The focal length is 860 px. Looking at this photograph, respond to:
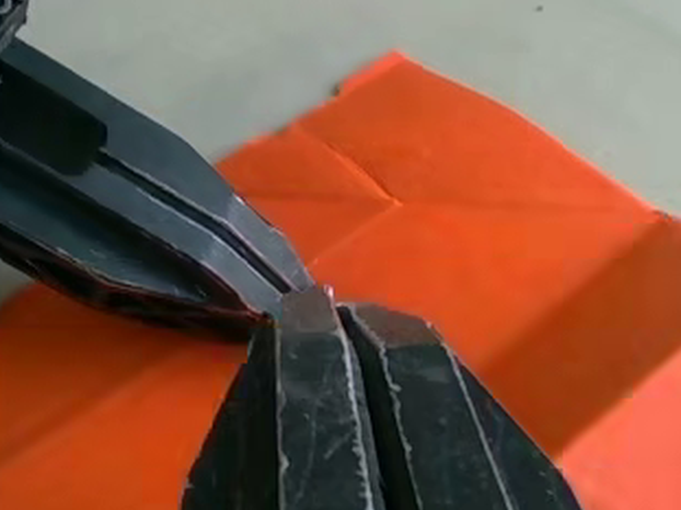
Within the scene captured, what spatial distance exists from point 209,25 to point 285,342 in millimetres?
146

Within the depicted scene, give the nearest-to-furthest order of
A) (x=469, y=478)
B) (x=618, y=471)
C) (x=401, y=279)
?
(x=469, y=478), (x=618, y=471), (x=401, y=279)

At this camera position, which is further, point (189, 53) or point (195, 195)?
point (189, 53)

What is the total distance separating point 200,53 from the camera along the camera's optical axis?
0.199 meters

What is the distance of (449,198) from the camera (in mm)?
176

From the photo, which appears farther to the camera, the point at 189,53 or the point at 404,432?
the point at 189,53

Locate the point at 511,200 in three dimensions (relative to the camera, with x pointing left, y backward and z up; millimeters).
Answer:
(-34, -174, 11)

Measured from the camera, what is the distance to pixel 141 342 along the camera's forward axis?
0.156 meters

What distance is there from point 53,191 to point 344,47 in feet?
0.285

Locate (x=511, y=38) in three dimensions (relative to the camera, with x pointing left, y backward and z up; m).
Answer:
(-0.040, -0.205, 0.052)

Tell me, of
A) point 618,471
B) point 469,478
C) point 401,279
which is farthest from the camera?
point 401,279

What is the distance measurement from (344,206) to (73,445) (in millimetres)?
70

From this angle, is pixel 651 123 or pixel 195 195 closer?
pixel 195 195

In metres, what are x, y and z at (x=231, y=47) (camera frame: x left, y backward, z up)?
(0.026, -0.201, 0.050)

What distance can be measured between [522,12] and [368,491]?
0.563ft

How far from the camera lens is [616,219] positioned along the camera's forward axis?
168mm

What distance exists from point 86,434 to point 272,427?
3.37 inches

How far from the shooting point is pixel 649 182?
174 millimetres

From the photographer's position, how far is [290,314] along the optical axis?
84 millimetres

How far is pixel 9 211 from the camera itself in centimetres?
13.8

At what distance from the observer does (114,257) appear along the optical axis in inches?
5.62

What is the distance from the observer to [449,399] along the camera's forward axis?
0.074m

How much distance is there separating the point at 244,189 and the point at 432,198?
0.039 m
